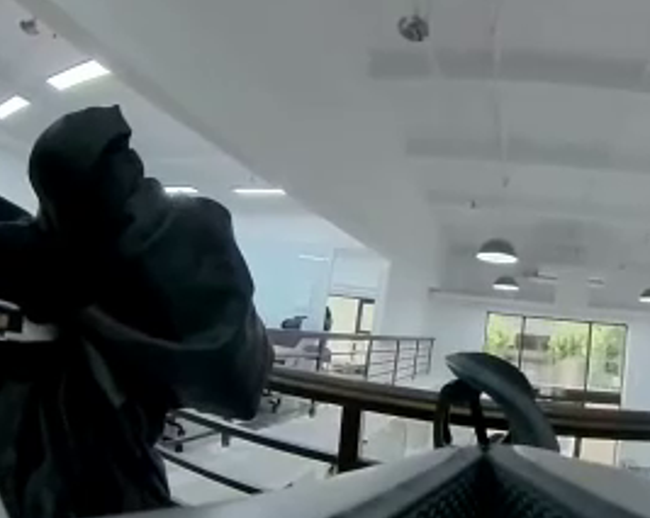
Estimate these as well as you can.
Input: Need depth of point [612, 57] from the camera.
A. 3.70 meters B. 1.29 meters C. 0.76 meters D. 2.19 meters
Output: D
Input: How far apart are point [629, 147] and point [612, 57] in real space, point to point?
A. 8.08 meters B. 2.56 meters C. 4.55 meters D. 1.44 meters
Output: D
Input: whats closer to the camera point [444, 27] or point [609, 297]
A. point [444, 27] B. point [609, 297]
Output: A
Input: What's the camera depth reading for point [629, 147]?
A. 1.46 meters B. 6.39 meters C. 3.05 meters
Output: C
